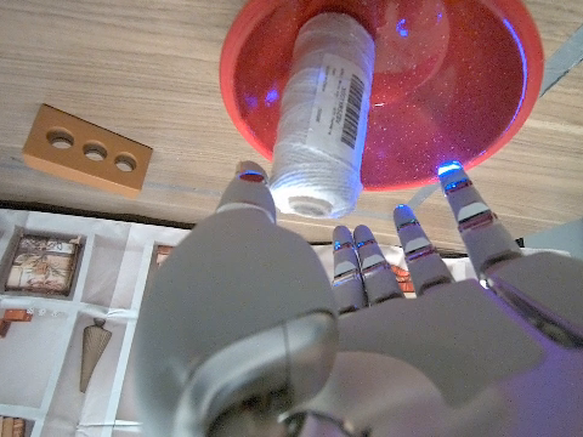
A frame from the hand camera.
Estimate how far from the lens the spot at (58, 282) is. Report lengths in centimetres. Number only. 67.2
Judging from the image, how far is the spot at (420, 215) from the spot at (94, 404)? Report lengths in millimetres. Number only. 727
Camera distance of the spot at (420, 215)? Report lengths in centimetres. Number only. 40.0
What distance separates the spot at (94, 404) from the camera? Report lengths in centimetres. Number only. 58.5
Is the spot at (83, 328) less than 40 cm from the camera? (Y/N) N
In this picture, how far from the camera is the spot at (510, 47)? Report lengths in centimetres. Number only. 10.6
